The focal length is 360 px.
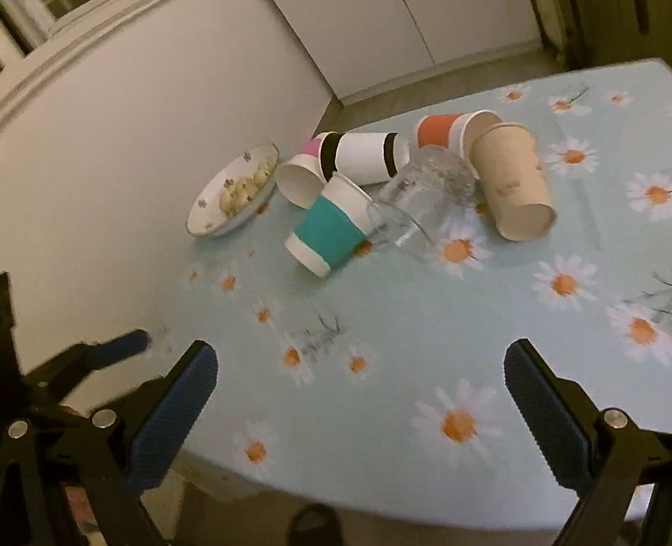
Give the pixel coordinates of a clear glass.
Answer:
(424,198)

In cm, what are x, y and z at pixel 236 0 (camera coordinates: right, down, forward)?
(-41.8, -105.8, 105.9)

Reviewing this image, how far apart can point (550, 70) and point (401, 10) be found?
64.8cm

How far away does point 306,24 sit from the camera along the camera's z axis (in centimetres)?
128.4

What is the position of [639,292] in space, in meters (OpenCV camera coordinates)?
(0.223, 0.020, 0.191)

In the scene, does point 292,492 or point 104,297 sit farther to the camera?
point 104,297

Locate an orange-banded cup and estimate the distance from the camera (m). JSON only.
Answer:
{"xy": [447, 130], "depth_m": 0.310}

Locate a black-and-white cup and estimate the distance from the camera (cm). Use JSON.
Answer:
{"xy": [363, 155], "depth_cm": 38.5}

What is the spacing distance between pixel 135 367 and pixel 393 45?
59.45 inches

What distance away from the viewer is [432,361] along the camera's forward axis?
0.26 metres

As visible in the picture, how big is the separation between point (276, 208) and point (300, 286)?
0.17 m

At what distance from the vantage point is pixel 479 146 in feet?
0.93

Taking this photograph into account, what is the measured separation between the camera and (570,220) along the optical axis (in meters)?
0.26

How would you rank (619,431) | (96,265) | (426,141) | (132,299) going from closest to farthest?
1. (619,431)
2. (426,141)
3. (96,265)
4. (132,299)

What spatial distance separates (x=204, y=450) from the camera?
1.082ft

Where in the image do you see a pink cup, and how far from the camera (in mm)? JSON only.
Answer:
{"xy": [301, 178], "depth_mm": 432}

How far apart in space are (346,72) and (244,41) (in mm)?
539

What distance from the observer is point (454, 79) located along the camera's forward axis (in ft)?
4.25

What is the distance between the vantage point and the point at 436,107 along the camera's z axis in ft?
1.50

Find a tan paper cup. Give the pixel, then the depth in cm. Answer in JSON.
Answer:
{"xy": [517, 181], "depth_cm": 24.6}

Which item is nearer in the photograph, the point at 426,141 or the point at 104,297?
the point at 426,141

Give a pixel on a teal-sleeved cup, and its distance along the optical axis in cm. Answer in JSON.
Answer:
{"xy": [331, 228], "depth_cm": 34.2}

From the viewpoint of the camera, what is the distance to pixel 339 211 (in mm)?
338
